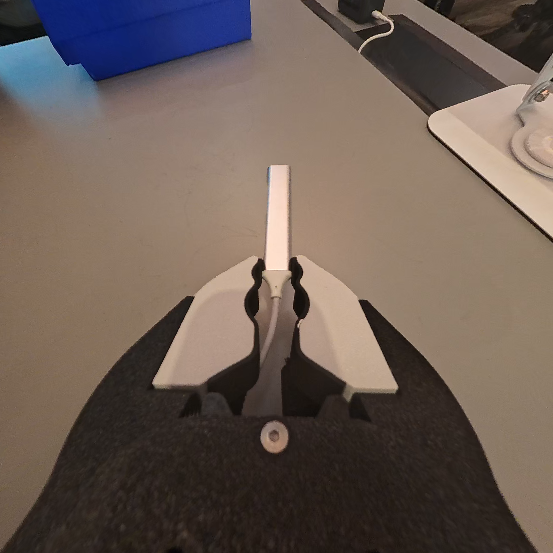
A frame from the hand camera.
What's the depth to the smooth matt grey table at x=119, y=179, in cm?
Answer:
Close to 27.3 centimetres.
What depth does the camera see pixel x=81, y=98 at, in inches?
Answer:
The camera is 13.7 inches from pixel x=81, y=98.
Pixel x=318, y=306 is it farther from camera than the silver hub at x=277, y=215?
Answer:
No.
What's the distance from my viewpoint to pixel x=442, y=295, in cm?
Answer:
The camera is 19.4 centimetres from pixel x=442, y=295.
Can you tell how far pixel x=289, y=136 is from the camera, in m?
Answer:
0.288 metres, roughly.
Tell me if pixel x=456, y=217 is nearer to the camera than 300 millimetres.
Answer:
Yes.
